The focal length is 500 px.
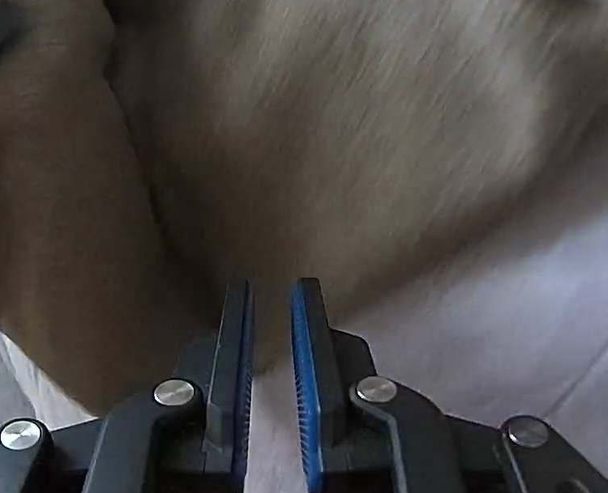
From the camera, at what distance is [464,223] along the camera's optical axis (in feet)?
0.38

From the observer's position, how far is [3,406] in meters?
1.19

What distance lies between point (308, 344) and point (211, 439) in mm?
27

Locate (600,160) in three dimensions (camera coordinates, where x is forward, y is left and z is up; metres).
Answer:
(0.088, -0.061, 0.015)

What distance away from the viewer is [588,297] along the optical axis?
0.09m

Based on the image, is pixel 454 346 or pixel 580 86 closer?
pixel 580 86

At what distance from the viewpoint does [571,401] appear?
0.320ft

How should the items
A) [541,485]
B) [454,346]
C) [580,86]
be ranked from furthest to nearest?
[454,346], [580,86], [541,485]

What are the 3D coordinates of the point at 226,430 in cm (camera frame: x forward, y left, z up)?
(7.5, 1.2, -2.9)

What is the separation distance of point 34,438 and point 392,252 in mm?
96

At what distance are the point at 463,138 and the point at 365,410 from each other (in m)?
0.07

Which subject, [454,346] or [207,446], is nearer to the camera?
[207,446]

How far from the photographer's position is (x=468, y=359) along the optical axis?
4.79 inches

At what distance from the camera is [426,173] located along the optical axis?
0.12m

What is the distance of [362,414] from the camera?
0.08 m

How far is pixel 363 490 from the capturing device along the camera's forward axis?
0.07 m

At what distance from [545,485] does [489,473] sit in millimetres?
11

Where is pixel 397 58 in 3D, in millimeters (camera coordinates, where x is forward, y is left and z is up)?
(113, -23, 45)

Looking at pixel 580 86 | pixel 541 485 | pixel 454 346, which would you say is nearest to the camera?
pixel 541 485

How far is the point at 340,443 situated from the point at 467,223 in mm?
64

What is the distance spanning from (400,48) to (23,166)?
11.8 cm

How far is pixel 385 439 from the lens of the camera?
0.238 feet

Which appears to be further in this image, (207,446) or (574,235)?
(574,235)
